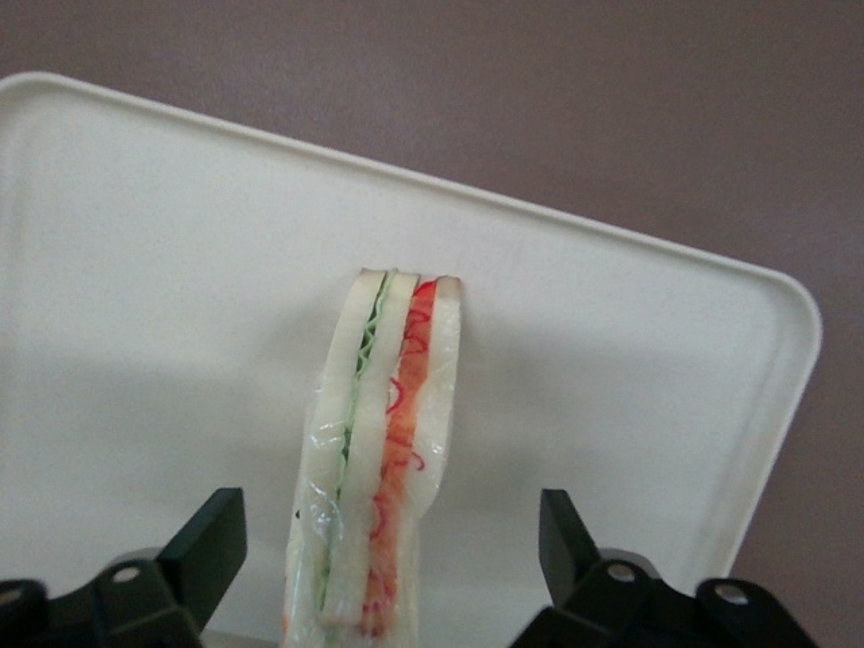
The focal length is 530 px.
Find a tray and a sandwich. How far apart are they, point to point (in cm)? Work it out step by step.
Tray: pixel (162, 270), depth ~ 23.2 cm
Sandwich: pixel (385, 432), depth ~ 17.3 cm
Gap in the image plane ~ 12.1 cm
Depth gap = 23.2 - 17.3 = 5.9 cm
Distance = sqrt(gap in the image plane**2 + depth gap**2) = sqrt(12.1**2 + 5.9**2) = 13.5 cm
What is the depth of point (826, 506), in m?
0.270
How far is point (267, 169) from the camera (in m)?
0.226
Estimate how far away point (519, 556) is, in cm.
26.7
